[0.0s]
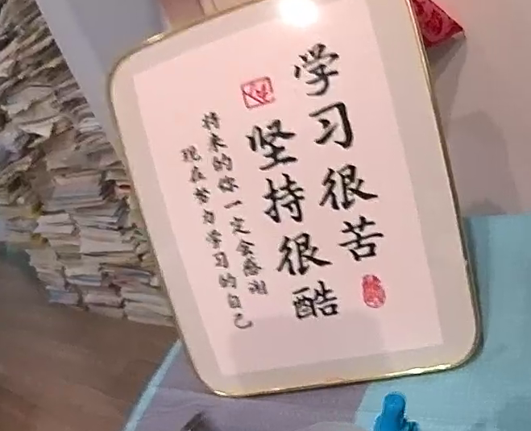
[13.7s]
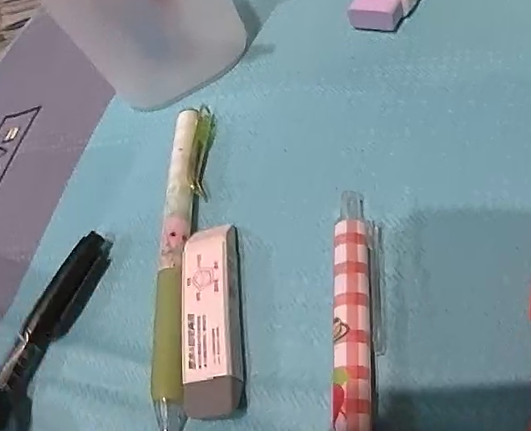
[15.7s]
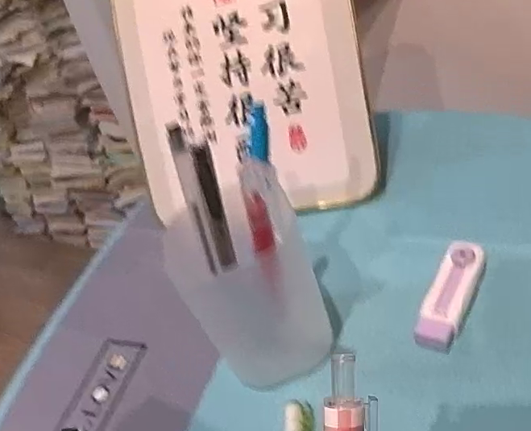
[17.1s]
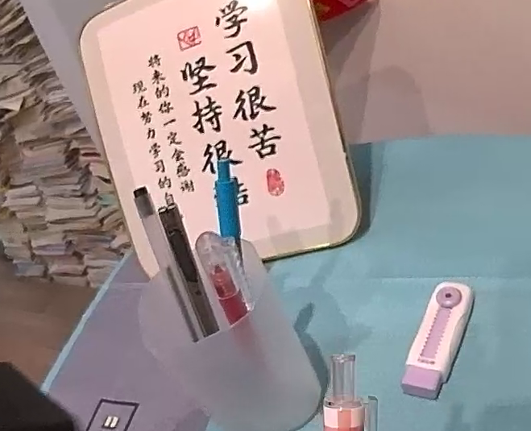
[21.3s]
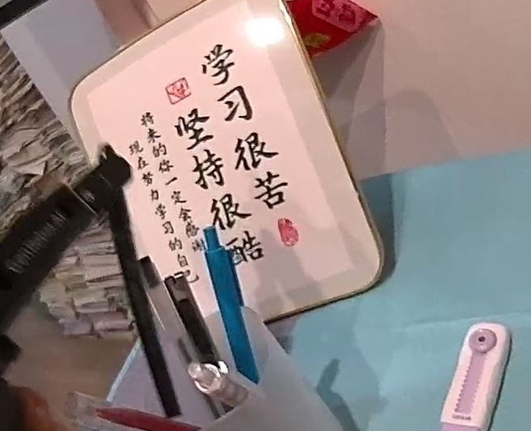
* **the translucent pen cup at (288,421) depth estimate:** 0.20 m.
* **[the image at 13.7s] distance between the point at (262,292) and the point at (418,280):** 0.05 m.
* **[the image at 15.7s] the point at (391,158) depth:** 0.42 m.
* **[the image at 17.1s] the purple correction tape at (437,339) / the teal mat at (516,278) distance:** 0.08 m.
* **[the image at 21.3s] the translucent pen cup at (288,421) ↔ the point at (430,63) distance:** 0.48 m.
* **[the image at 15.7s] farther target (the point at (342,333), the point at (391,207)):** The point at (391,207).
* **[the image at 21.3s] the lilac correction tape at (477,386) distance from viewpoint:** 0.22 m.
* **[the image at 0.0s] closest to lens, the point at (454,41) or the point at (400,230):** The point at (400,230).
